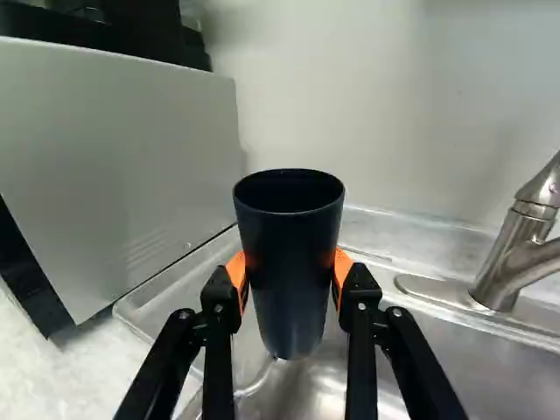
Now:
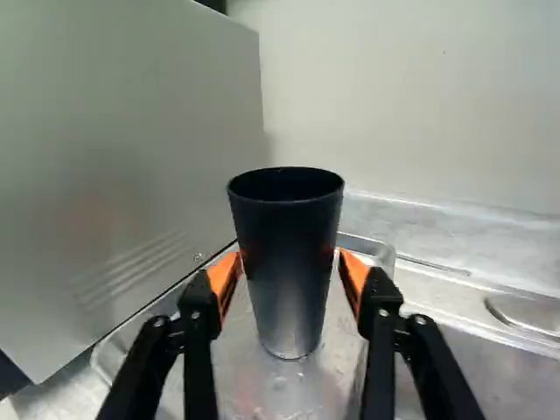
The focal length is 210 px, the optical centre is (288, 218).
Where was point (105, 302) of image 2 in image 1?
[123, 272]
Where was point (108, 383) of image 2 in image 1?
[128, 326]
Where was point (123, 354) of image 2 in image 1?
[134, 309]
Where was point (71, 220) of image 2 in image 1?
[106, 217]
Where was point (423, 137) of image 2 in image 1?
[356, 159]
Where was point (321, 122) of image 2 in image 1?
[285, 143]
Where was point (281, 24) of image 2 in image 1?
[254, 68]
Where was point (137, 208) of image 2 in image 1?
[146, 210]
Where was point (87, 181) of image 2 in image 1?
[117, 192]
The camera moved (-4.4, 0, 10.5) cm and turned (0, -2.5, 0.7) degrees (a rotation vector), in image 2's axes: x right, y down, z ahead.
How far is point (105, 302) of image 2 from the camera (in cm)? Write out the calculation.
Same point in image 1: (123, 272)
Lens distortion: small
Without the rotation = (123, 272) rotated by (0, 2.5, -0.7) degrees = (138, 272)
Disparity in x = 138 − 105 = 33 px
Pixels from centre = 138 − 288 = -150 px
Depth = (focal length × move right − pixels from centre × move ahead) / disparity = (210 × (-4.4) − (-150) × 10.5) / 33 = (-924 − (-1575)) / 33 = 651 / 33 = 19.7 cm
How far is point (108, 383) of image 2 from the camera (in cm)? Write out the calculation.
Same point in image 1: (128, 326)
Lens distortion: too large to triangulate
Depth by eye ≈ 16.2 cm
